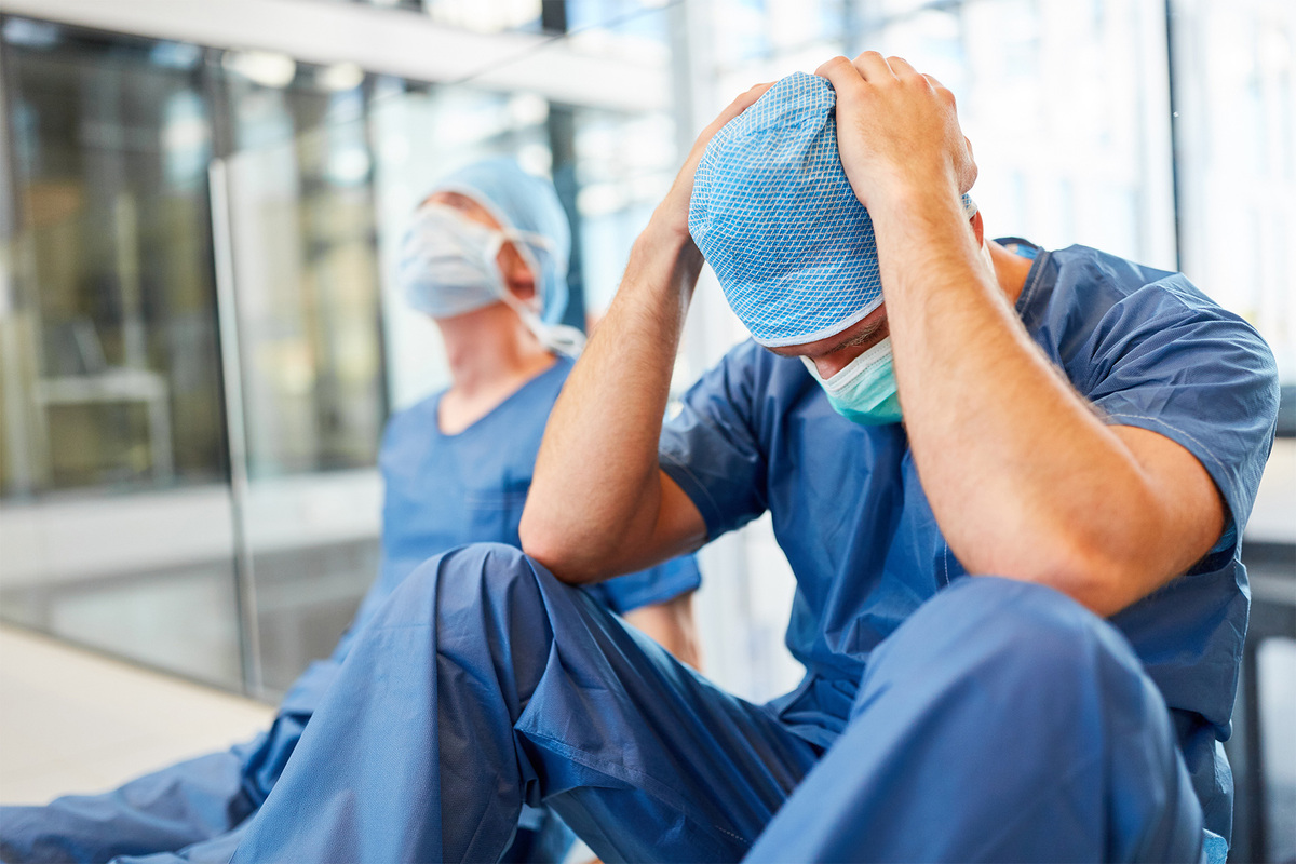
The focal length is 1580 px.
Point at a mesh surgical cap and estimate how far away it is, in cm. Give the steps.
Pixel: (786, 218)
Opposite edges: (766, 93), (808, 339)
Size in the image = sqrt((808 - 766)**2 + (339 - 93)**2) = 250 px
Real size ~ 21.6 cm
Distance = focal length * real size / size in the image = 1580 * 21.6 / 250 = 136.5 cm
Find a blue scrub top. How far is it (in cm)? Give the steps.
Pixel: (899, 531)
Opposite edges: (696, 505), (1261, 469)
Size in the image = sqrt((1261 - 696)**2 + (505 - 469)**2) = 566 px
Real size ~ 53.0 cm
Distance = focal length * real size / size in the image = 1580 * 53.0 / 566 = 148.0 cm
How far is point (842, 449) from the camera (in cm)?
157.4
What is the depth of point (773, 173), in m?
1.34
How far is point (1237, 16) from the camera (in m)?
1.64
